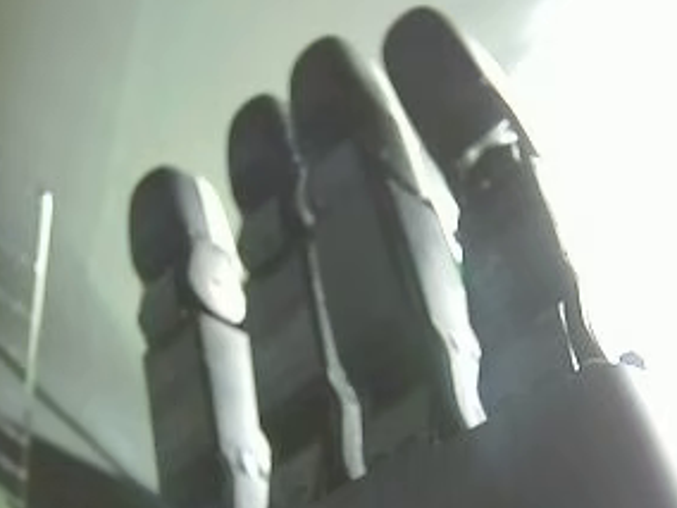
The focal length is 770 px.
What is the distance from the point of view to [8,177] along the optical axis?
0.463m

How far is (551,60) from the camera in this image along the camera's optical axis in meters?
0.383

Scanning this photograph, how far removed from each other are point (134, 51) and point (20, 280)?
6.64 inches

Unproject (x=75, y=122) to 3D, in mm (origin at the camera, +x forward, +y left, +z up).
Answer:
(445, 150, 74)

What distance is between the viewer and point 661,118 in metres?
0.382

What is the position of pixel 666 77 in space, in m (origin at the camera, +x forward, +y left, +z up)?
(0.374, -0.149, 0.079)

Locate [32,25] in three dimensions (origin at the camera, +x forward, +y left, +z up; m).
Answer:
(0.426, 0.165, 0.123)

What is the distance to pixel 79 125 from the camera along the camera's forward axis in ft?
1.456

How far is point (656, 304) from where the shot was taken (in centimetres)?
42.1

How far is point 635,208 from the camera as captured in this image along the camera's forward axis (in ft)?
1.320

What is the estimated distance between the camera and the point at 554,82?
386 mm

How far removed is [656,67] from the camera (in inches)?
14.71

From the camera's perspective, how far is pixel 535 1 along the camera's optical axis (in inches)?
14.75
